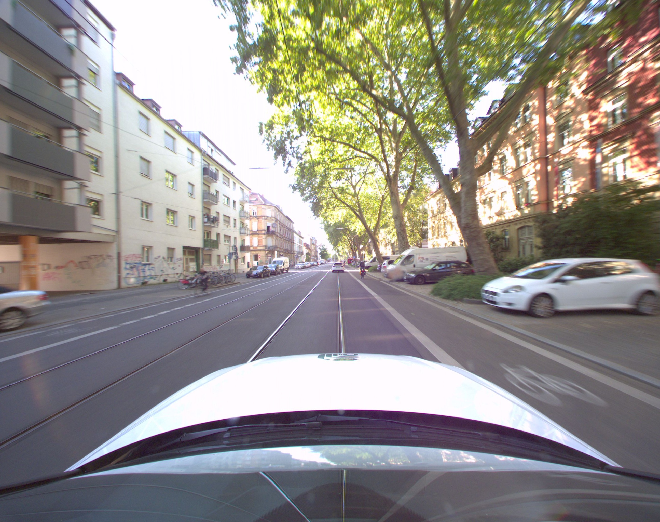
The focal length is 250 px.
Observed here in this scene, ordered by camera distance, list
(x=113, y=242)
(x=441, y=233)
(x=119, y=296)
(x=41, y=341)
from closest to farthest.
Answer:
(x=41, y=341) → (x=119, y=296) → (x=113, y=242) → (x=441, y=233)

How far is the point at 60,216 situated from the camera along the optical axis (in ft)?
40.1

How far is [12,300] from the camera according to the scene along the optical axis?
6.79 meters

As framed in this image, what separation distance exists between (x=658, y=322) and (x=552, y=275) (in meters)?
1.97

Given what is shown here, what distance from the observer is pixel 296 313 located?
740 centimetres

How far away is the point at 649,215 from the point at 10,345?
25.5 m

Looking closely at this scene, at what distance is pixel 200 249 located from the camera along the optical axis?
27217 mm

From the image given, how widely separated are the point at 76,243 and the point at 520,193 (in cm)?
3488

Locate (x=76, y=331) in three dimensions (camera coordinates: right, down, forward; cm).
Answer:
(-672, 185, 643)

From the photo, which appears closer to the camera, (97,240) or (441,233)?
(97,240)

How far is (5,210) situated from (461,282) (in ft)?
61.5

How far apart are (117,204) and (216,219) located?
14.8 meters

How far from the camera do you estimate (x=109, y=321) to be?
7.65 m

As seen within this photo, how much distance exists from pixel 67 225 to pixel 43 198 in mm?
2596

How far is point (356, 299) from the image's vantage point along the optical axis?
32.6ft

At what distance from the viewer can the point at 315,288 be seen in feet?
47.5

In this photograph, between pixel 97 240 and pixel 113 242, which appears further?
pixel 113 242

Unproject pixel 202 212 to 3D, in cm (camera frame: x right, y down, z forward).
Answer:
(-1478, -521, 2752)

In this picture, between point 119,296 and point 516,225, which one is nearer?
point 119,296

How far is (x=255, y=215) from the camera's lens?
191 ft

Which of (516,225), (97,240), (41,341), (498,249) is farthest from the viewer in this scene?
(498,249)

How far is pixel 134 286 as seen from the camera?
18.1m

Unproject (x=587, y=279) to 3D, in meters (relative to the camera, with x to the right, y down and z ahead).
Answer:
(6.50, 0.51, 6.35)
